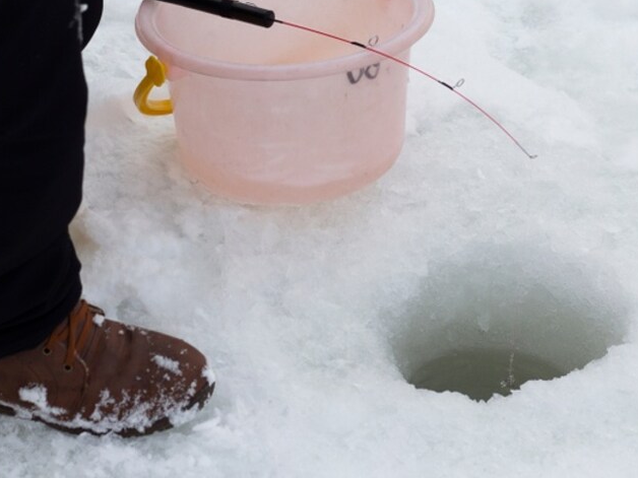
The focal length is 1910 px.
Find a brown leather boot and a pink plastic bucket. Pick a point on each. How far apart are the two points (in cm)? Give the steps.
Brown leather boot: pixel (86, 379), depth ≈ 178.7 cm
Pink plastic bucket: pixel (286, 74), depth ≈ 195.0 cm
Gap across the image ≈ 34.1 cm
Depth gap = 195.0 − 178.7 = 16.3 cm
Straight-line distance = √(gap across the image² + depth gap²) = √(34.1² + 16.3²) = 37.8 cm
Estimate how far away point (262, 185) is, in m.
2.06
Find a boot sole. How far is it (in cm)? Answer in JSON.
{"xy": [33, 414], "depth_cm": 179.2}
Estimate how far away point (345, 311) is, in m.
1.96
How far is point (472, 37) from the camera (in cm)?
247.7
